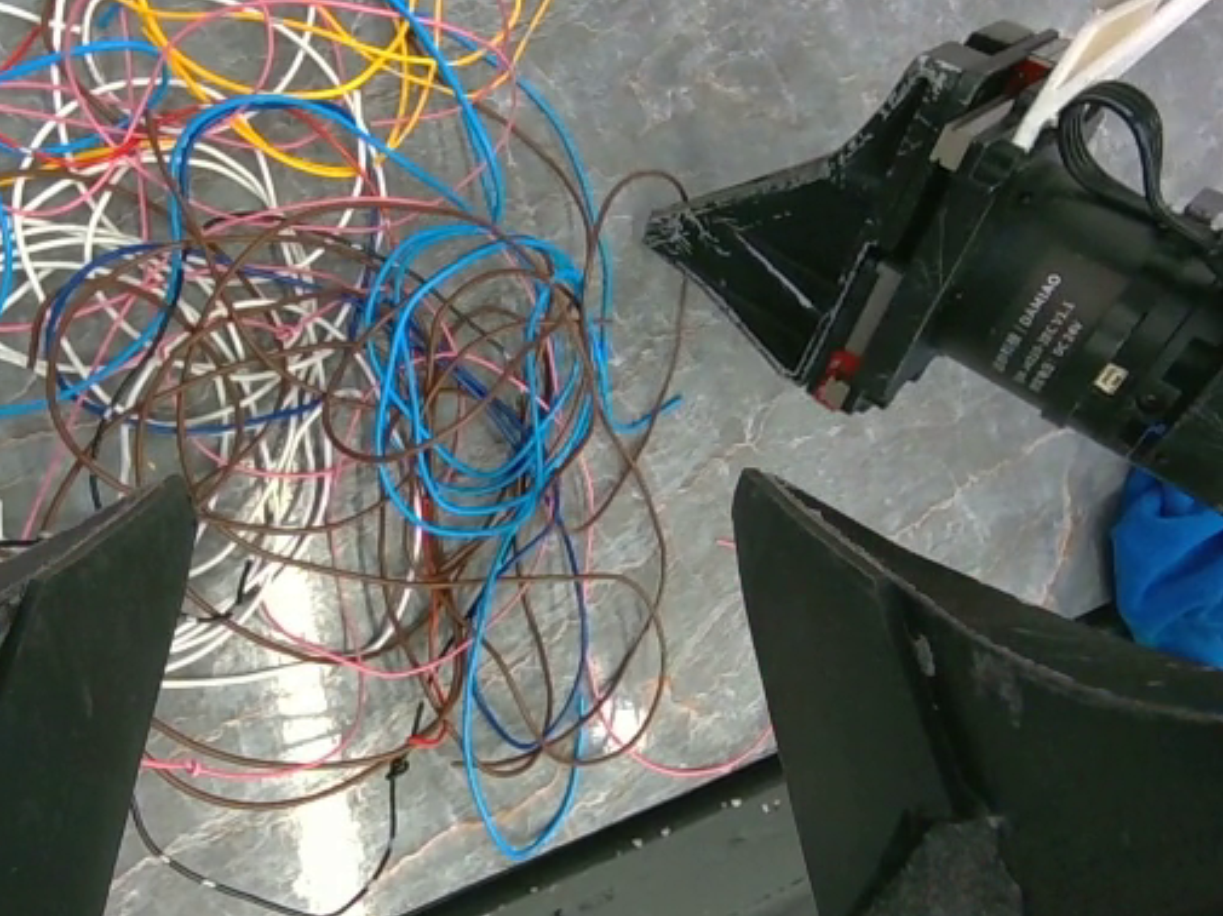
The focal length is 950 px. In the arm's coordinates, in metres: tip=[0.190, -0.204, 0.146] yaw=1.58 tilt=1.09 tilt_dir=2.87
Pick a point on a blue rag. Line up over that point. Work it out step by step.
Blue rag: pixel (1170, 539)
Going straight down, the gripper lands at: (243, 508)
Gap right in the picture ≈ 0.431 m
Gap up in the picture ≈ -0.016 m
Picture right, in the arm's axes = (cos(yaw), sin(yaw)) = (cos(1.58), sin(1.58)) = (-0.009, 1.000)
Picture up, in the arm's axes = (-sin(yaw), cos(yaw)) = (-1.000, -0.009)
Move = gap right × picture right + gap up × picture up = 0.431 × (-0.009, 1.000) + (-0.016) × (-1.000, -0.009) = (0.012, 0.431) m
Goal = tip + move = (0.190, -0.204) + (0.012, 0.431) = (0.202, 0.227) m
Length of the move = √(0.012² + 0.431²) = 0.431 m
Lined up before the move (within 0.02 m)? 0.431 ≥ 0.02, so no
